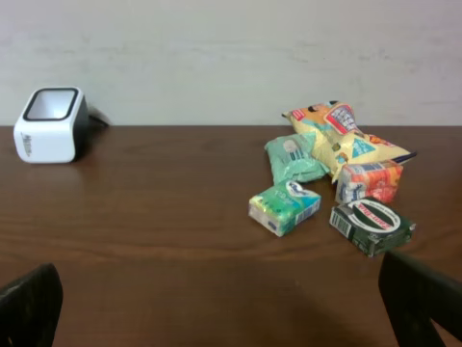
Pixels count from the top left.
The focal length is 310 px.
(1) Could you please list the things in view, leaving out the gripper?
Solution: White device, yellow-orange bag, mint-green packet, orange-red pack, green-white box, dark green box
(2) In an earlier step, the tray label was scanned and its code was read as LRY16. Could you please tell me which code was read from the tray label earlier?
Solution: The code read from the tray label was LRY16.
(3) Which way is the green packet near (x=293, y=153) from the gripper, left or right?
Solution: right
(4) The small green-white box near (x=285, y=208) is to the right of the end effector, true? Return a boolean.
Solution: true
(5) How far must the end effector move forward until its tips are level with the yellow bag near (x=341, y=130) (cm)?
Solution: 38.1
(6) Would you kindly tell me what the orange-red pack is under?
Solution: The yellow-orange bag
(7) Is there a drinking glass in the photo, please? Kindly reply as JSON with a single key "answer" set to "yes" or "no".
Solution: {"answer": "no"}
